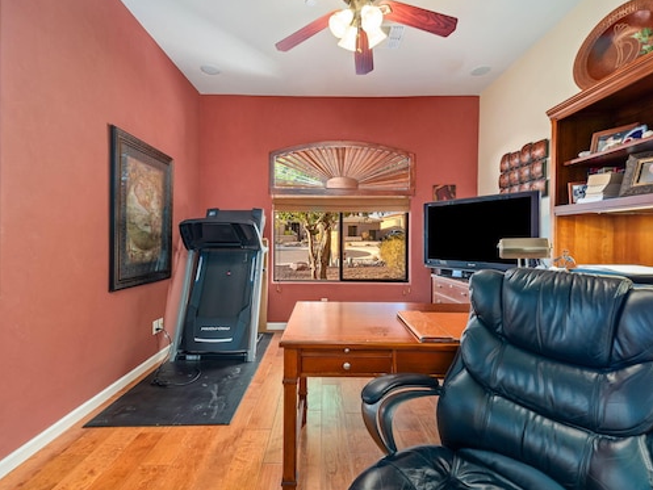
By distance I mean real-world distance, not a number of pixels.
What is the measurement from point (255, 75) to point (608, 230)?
352 centimetres

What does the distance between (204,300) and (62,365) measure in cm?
139

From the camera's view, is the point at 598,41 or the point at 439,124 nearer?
the point at 598,41

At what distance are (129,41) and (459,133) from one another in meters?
3.59

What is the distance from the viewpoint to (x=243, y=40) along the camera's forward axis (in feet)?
9.96

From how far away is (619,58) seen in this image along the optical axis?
204cm

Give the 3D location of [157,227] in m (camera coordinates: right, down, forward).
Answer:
(-1.60, -0.16, 3.21)

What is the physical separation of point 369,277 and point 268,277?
4.34ft

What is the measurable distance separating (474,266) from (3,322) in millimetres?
3342

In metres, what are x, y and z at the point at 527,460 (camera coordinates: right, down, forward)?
(0.65, 0.70, 1.07)

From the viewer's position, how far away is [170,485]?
66.8 inches

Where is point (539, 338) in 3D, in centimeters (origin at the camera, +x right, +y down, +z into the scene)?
(74, 32, 113)

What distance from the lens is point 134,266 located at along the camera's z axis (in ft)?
9.33

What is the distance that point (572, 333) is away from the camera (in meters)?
1.05

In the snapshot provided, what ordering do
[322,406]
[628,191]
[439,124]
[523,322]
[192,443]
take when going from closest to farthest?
1. [523,322]
2. [628,191]
3. [192,443]
4. [322,406]
5. [439,124]

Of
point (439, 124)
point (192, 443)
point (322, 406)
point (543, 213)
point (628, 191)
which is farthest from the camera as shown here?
point (439, 124)

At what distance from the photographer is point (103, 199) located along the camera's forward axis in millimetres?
2488

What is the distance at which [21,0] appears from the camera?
183cm

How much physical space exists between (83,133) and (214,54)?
1601 millimetres

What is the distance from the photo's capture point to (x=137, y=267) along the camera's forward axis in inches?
113

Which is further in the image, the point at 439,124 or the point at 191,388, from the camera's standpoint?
the point at 439,124

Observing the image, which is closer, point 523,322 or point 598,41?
point 523,322

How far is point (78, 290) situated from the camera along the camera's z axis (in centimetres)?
224
